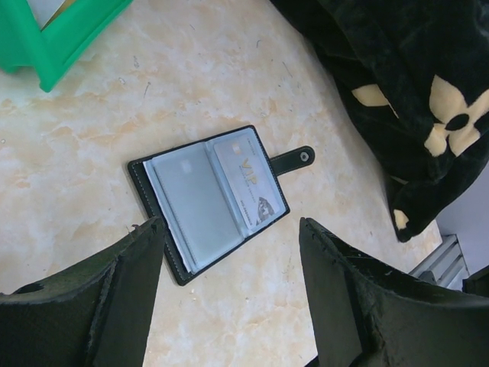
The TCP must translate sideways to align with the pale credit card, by 22 mm right.
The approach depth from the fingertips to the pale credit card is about 125 mm.
